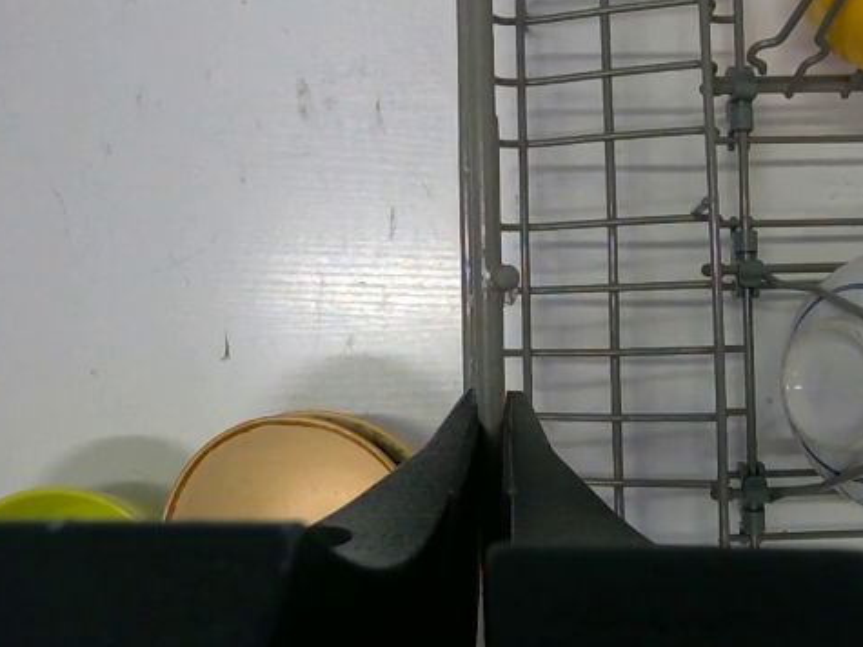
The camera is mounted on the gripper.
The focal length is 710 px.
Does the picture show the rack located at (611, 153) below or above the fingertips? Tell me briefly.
In the picture, the rack located at (611, 153) is above the fingertips.
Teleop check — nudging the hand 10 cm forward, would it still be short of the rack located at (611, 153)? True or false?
True.
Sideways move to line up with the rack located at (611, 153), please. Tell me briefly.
4.4 cm right or so.
